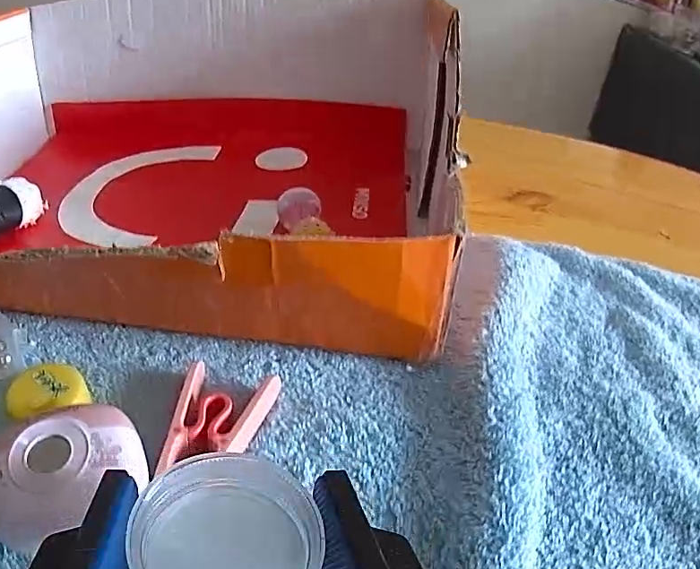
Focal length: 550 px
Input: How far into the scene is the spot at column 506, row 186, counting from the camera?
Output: about 33.5 centimeters
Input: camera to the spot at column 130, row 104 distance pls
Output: about 33.1 centimeters
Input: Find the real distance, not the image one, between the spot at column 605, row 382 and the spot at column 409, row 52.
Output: about 21.4 centimeters
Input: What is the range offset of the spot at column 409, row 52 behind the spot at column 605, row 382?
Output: about 11.6 centimeters
